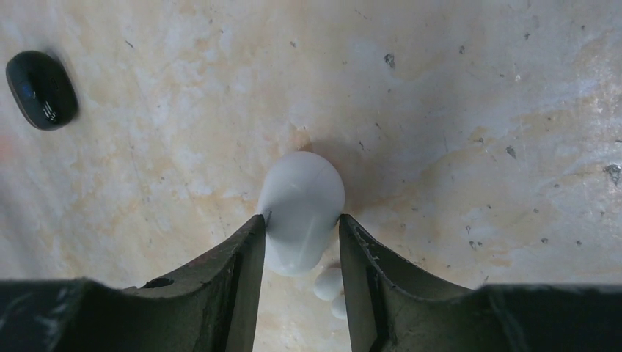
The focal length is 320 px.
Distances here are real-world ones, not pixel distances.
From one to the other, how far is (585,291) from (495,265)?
10.9 cm

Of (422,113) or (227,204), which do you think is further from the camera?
(227,204)

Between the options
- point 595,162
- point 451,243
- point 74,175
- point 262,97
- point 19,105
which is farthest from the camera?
point 74,175

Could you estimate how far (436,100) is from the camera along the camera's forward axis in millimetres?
121

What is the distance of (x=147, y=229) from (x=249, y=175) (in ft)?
0.396

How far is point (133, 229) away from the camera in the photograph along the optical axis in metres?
0.253

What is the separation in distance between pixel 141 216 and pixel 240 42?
16.1 cm

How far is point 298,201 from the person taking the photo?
0.445 ft

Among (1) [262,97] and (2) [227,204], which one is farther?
(2) [227,204]

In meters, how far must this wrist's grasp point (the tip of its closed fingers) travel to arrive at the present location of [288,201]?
0.017

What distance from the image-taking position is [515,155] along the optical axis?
4.52 inches

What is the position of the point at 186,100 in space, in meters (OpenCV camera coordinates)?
(-0.071, -0.044, 0.181)

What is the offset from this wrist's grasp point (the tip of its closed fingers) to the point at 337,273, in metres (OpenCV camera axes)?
(0.017, 0.029, 0.013)

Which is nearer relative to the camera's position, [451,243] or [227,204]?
[451,243]

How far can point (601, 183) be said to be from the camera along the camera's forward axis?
0.348ft

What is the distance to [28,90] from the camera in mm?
214

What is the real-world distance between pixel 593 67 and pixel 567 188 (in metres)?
0.040

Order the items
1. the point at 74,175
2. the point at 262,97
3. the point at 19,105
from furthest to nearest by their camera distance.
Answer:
1. the point at 74,175
2. the point at 19,105
3. the point at 262,97

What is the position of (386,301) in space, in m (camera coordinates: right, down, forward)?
(0.015, 0.025, 0.065)

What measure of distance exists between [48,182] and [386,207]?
32.2 cm

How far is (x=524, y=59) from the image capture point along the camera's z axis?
0.344ft

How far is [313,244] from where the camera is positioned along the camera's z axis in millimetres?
143

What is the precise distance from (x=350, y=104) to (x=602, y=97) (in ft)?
0.277

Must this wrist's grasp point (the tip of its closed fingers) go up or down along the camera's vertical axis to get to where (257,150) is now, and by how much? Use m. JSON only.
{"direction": "up", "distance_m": 0.035}

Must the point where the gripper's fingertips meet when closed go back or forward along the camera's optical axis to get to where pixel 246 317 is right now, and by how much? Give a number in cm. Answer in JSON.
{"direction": "back", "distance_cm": 5.1}

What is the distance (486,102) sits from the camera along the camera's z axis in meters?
0.114

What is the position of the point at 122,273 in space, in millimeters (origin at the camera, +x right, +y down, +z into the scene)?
(-172, 87, 286)
